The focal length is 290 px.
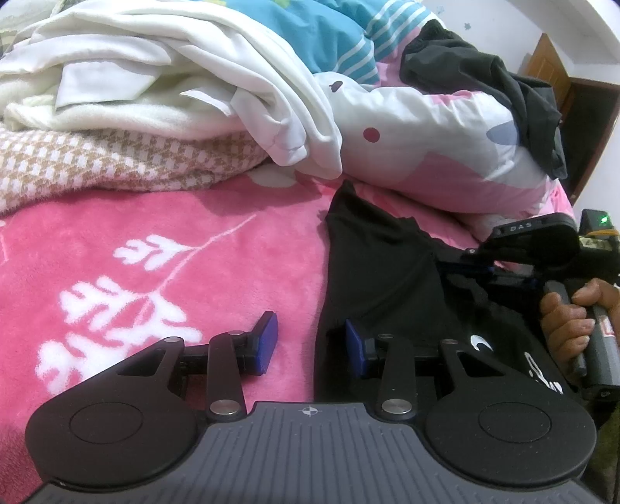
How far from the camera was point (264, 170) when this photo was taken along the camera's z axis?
289 millimetres

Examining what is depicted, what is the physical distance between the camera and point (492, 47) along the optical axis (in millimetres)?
1569

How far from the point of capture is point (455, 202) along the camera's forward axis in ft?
1.288

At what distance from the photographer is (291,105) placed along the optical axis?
196mm

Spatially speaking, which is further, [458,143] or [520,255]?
[458,143]

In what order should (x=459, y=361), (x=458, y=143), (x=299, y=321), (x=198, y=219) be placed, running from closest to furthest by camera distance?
1. (x=459, y=361)
2. (x=299, y=321)
3. (x=198, y=219)
4. (x=458, y=143)

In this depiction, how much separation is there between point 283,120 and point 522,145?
1.204 feet

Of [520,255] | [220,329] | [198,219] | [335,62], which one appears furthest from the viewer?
[335,62]

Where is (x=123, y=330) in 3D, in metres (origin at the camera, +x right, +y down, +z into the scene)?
(-0.081, 0.032, 0.103)

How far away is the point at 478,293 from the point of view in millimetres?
257

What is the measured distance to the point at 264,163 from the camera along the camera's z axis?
11.64 inches

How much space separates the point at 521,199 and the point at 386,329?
38.1 centimetres

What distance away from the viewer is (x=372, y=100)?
0.306 m

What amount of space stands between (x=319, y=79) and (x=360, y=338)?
354 mm

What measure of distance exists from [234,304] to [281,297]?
3.1 centimetres

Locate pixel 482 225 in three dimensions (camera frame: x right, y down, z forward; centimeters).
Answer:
(28.6, -5.1, 42.5)

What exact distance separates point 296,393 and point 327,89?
0.339 m

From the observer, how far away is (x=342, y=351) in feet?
0.467

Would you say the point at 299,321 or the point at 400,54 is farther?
the point at 400,54

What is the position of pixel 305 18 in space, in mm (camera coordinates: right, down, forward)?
(-10, -358, 330)

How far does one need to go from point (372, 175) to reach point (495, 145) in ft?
0.567

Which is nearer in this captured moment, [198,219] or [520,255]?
[198,219]

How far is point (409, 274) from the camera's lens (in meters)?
0.218
